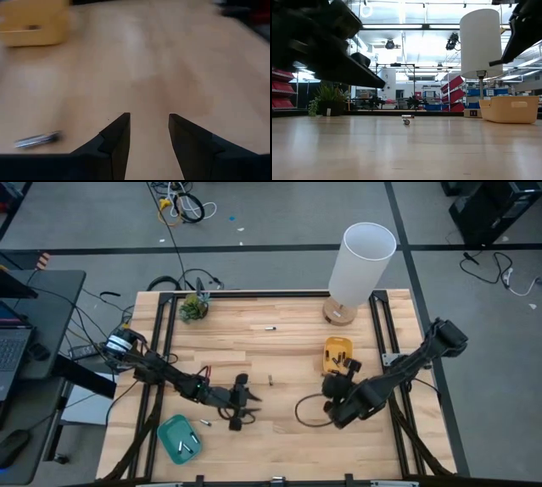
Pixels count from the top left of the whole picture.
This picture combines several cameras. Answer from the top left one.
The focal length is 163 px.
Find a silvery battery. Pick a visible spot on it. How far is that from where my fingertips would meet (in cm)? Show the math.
Where the fingertips would meet: at (149, 119), depth ≈ 11.0 cm
Silvery battery: at (37, 140), depth ≈ 17.5 cm
Ahead = object depth − fingertip depth = 17.5 − 11.0 = 6.5 cm
Right of the fingertips ≈ -11.5 cm
Down from the fingertips ≈ 3.4 cm
Distance = √(ahead² + right² + down²) = √(6.5² + (-11.5)² + 3.4²) = 13.6 cm
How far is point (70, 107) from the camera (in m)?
0.21
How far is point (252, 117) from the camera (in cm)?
17.9
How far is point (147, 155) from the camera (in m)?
0.16
